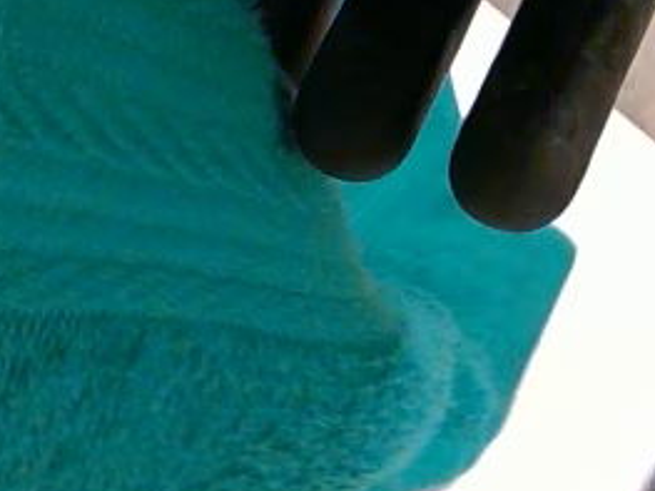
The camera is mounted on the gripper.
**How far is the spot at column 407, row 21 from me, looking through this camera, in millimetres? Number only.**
128

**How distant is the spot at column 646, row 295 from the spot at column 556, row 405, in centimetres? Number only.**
14

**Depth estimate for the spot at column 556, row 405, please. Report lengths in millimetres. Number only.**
352

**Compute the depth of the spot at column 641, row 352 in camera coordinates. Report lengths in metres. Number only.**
0.42

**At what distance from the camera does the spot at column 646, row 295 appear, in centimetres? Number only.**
47

